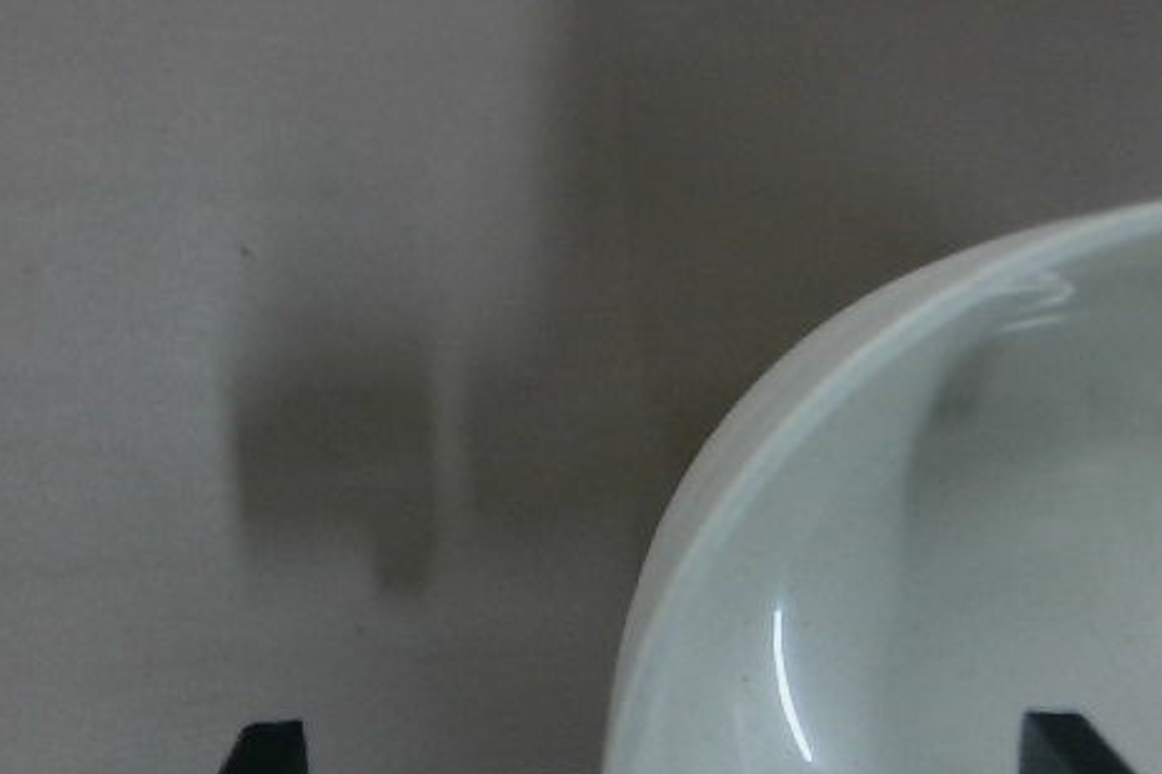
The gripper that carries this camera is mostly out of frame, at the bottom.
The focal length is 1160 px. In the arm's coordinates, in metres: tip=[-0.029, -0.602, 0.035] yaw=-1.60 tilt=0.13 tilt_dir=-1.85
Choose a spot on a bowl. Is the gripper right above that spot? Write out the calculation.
Bowl: pixel (1050, 477)
Going straight down, the gripper lands at: (608, 620)
Error right in the image ≈ 0.079 m
Error up in the image ≈ 0.021 m
Image right, in the arm's axes = (cos(yaw), sin(yaw)) = (cos(-1.60), sin(-1.60)) = (-0.029, -1.000)
Image up, in the arm's axes = (-sin(yaw), cos(yaw)) = (1.000, -0.029)
Move = error right × image right + error up × image up = 0.079 × (-0.029, -1.000) + 0.021 × (1.000, -0.029) = (0.019, -0.080) m
New position = tip + move = (-0.029, -0.602) + (0.019, -0.080) = (-0.010, -0.682) m
Distance to move = √(0.019² + (-0.080)²) = 0.082 m
Lined up (within 0.02 m)? 0.082 ≥ 0.02, so no
